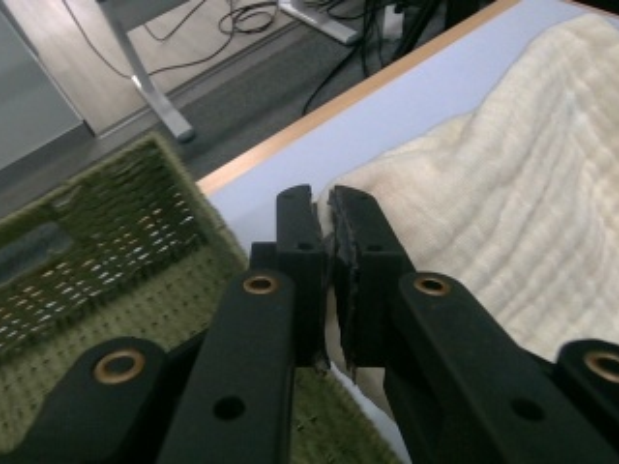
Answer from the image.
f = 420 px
Q1. Depth to point (364, 64), please. Give it in centimetres. Just the number.
A1. 156.9

Q2. Range to point (196, 229)? Give it in centimetres. Just the number.
A2. 36.0

Q3. Camera-to-point (0, 424) range? Give it in centimetres. Just the number.
A3. 29.7

Q4. Checking: how far is point (445, 339) from my camera right now? Give it in centimetres. Just the number.
A4. 6.3

Q5. As seen in the photo, which lies farther from the camera: point (147, 234) or point (335, 26)?
A5. point (335, 26)

Q6. Checking: how far is point (445, 339) from point (147, 234)? Give it in centimetres. Just the number.
A6. 31.3

Q7. Depth estimate for point (289, 29), please. Give it in centimetres. Just the number.
A7. 179.1

